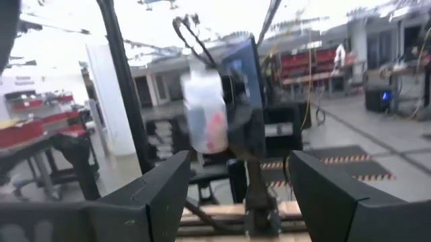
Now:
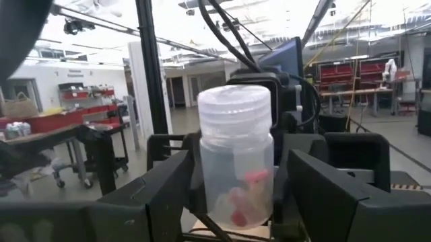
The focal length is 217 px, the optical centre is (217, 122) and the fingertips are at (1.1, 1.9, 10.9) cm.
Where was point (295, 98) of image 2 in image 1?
[244, 88]
